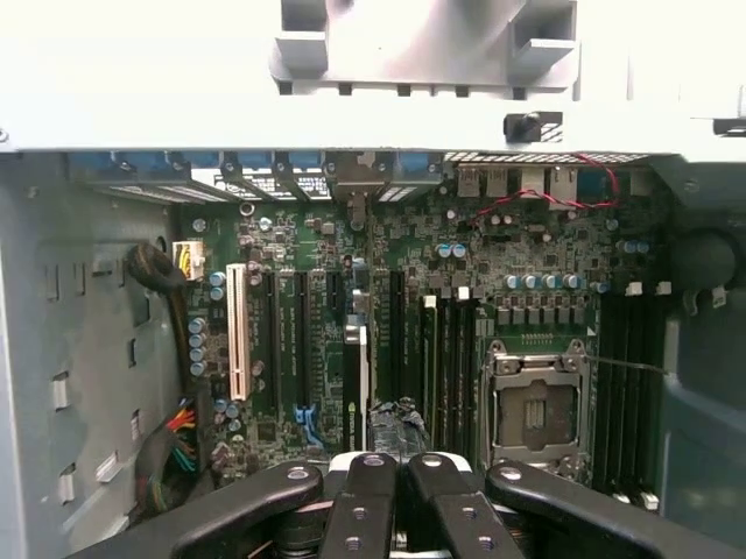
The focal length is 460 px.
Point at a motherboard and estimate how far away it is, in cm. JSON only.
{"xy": [447, 303], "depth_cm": 29.2}
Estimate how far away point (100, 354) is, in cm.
20.8
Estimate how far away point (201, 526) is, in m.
0.08
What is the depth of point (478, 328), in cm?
30.8
